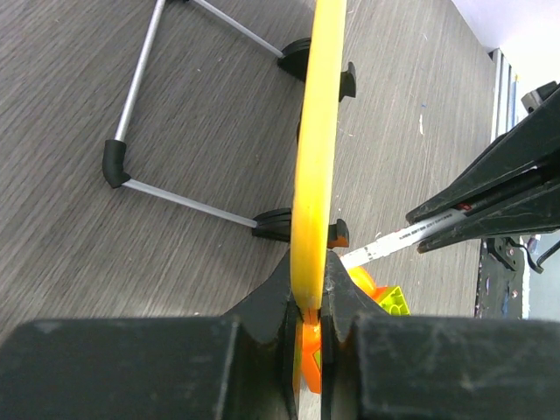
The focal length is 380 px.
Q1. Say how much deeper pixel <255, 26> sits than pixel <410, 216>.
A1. 4.3 inches

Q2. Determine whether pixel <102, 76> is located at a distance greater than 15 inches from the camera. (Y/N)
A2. N

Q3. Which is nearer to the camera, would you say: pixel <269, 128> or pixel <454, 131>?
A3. pixel <269, 128>

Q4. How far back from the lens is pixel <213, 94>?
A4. 10.7 inches

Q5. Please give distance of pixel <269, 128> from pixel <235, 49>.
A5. 2.5 inches

